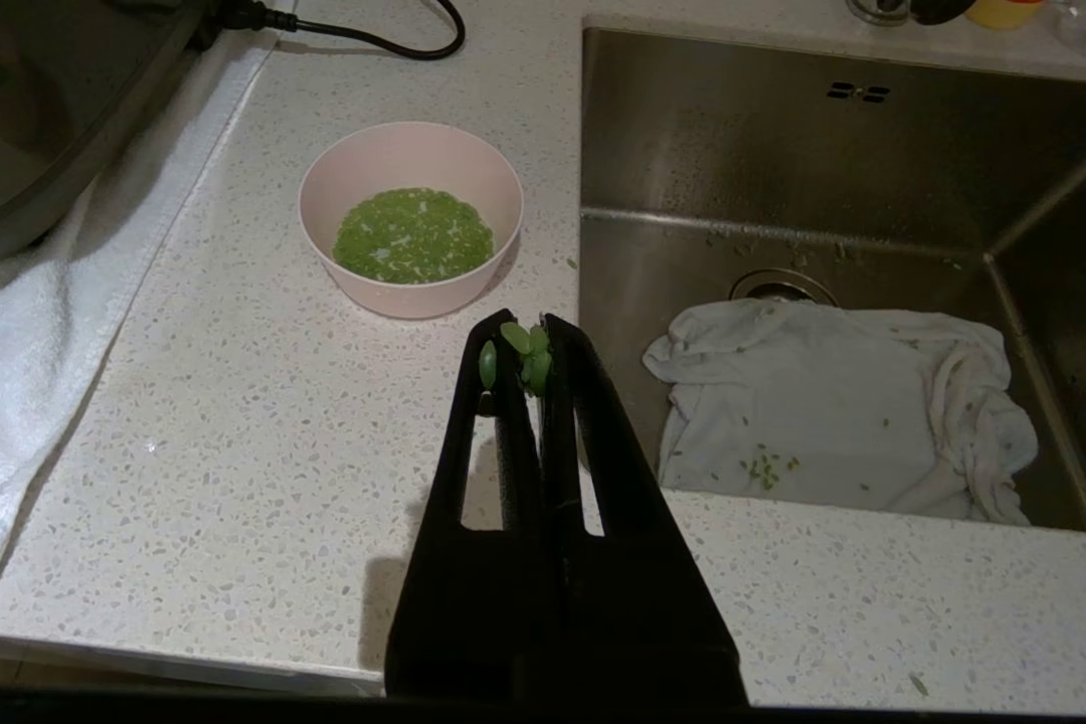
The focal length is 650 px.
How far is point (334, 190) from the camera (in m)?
0.377
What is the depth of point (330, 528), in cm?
30.8
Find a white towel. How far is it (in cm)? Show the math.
Location: (842, 398)
Opposite edges: (673, 387), (1030, 424)
Apparent size = √((1030 - 673)² + (424 - 387)²) = 359 px
Real size ≈ 33.9 cm
Distance = focal length × real size / apparent size = 650 × 33.9 / 359 = 61.4 cm
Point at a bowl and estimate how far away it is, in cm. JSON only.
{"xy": [404, 154], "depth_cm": 38.9}
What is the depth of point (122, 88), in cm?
34.4
